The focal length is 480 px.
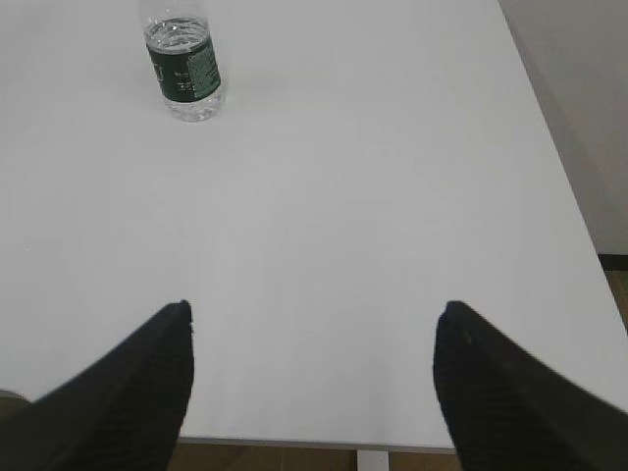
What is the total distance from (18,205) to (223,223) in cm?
17.7

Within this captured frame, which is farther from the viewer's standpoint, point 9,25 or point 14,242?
point 9,25

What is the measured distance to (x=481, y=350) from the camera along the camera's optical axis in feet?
0.299

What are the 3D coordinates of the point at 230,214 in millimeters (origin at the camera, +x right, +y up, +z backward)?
(-75, 3, -419)

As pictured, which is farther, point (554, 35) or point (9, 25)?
point (554, 35)

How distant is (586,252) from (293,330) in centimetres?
25.2

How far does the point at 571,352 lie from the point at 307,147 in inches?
11.15

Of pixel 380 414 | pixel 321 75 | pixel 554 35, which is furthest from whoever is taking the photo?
pixel 554 35

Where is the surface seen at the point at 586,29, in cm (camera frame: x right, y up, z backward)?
(40.4, 28.1, -72.7)

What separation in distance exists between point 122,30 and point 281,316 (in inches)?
16.91

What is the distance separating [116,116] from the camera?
1.626 feet

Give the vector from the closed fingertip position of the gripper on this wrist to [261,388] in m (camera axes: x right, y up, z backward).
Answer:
(-0.036, -0.090, -0.205)

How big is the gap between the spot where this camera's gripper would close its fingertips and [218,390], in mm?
232

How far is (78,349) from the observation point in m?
0.340

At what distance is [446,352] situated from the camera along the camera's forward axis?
109 millimetres

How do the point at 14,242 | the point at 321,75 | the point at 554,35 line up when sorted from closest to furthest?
1. the point at 14,242
2. the point at 321,75
3. the point at 554,35

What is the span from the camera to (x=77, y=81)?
52.6 centimetres

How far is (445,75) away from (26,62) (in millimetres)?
473

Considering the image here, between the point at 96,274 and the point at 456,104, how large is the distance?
0.390 metres

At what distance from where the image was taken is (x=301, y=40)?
0.590 metres

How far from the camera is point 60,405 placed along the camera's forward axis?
7.5 cm

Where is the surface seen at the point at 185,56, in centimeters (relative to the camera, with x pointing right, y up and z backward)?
(-11.8, 14.7, -44.0)

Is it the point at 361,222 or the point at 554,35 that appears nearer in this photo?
the point at 361,222

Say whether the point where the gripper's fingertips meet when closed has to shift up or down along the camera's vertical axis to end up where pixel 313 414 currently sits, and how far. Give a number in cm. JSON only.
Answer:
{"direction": "down", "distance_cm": 10.4}

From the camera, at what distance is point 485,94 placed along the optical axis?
533 millimetres

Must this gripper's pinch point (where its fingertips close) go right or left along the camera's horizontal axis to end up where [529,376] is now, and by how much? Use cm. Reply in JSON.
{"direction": "right", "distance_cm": 3.7}

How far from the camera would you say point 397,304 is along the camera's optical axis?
1.209 feet
